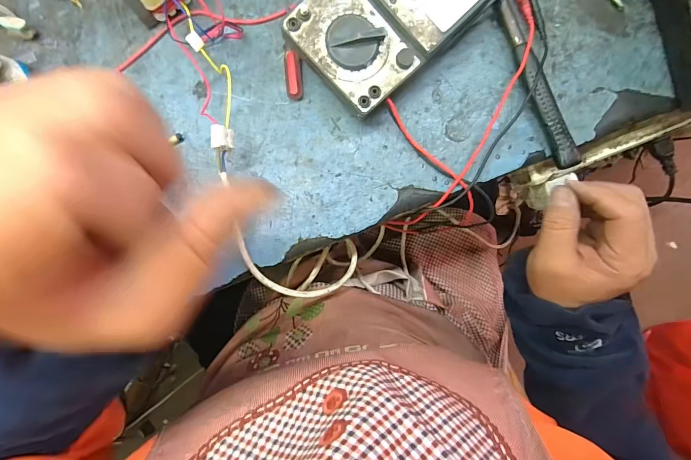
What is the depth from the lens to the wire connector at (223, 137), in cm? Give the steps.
Edge pixels: (222, 125), (222, 150)
Physical size across the view ≈ 2.2 cm
Size in the image = 150 - 125 = 25 px
Focal length ≈ 360 px
Depth = focal length · physical size / size in the image = 360 · 2.2 / 25 = 31.7 cm
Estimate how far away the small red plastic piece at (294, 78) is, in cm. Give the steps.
Edge pixels: (291, 49), (295, 101)
Physical size across the view ≈ 5.1 cm
Size in the image = √((295 - 291)² + (101 - 49)²) = 52 px
Depth = focal length · physical size / size in the image = 360 · 5.1 / 52 = 35.3 cm
